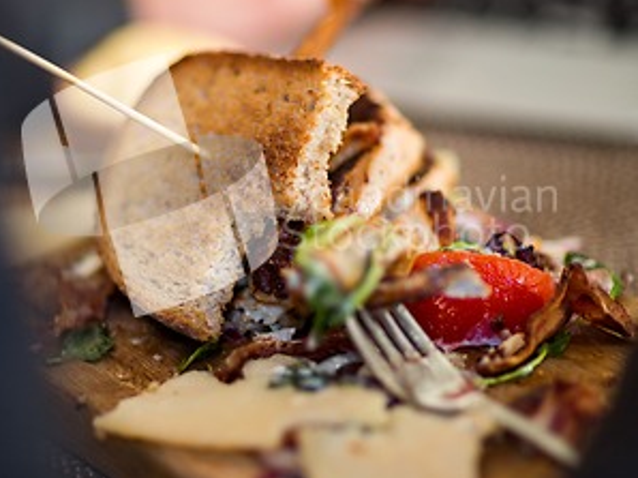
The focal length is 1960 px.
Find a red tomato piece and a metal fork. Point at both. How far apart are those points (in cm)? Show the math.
Red tomato piece: at (489, 309), depth ≈ 65.2 cm
Metal fork: at (437, 378), depth ≈ 59.9 cm
Offset across the image ≈ 2.8 cm
Depth offset = 65.2 - 59.9 = 5.3 cm
Straight-line distance = sqrt(offset across the image^2 + depth offset^2) = sqrt(2.8^2 + 5.3^2) = 6.0 cm
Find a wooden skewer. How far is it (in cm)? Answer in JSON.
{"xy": [90, 91], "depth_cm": 64.1}
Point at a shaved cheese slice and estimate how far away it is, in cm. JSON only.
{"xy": [236, 410], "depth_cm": 60.6}
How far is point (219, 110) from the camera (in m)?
0.687
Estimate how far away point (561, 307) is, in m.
0.658
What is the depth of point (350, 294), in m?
0.590
